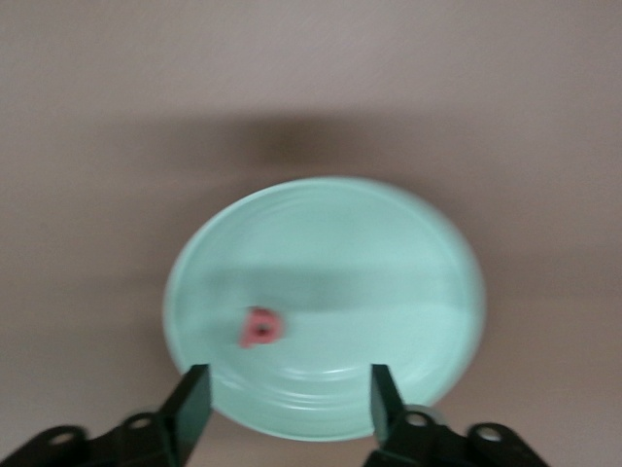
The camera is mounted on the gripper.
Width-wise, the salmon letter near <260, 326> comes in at 25 mm.
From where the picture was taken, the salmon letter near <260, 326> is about 259 mm away.
